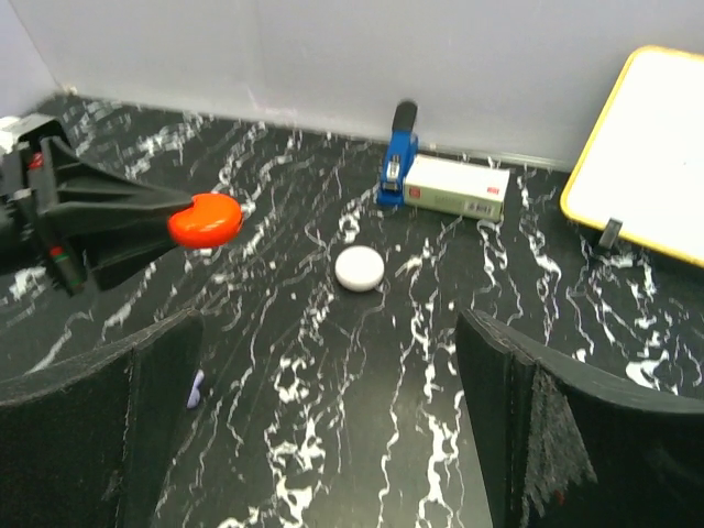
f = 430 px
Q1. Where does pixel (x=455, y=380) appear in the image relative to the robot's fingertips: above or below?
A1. below

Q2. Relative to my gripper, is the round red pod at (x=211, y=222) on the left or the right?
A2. left

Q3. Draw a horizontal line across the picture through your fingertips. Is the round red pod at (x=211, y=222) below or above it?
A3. above

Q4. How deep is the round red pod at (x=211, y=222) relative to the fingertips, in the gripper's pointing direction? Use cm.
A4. approx. 12.1 centimeters

